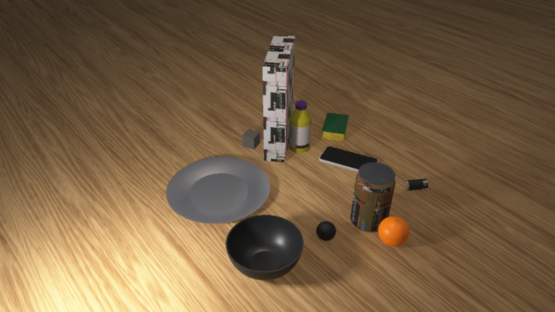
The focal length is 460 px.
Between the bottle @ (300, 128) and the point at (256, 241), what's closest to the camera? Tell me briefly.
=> The point at (256, 241) is closest.
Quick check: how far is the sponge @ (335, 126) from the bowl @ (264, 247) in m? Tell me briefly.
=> Somewhere around 0.5 metres.
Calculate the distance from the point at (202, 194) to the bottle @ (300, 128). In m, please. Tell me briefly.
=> It's about 0.3 metres.
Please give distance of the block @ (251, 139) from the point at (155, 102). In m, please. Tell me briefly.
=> 0.4 metres
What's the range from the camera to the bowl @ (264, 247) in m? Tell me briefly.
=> Its depth is about 1.0 metres.
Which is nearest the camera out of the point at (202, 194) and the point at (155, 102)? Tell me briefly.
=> The point at (202, 194).
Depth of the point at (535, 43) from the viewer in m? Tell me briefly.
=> Depth: 1.9 metres.
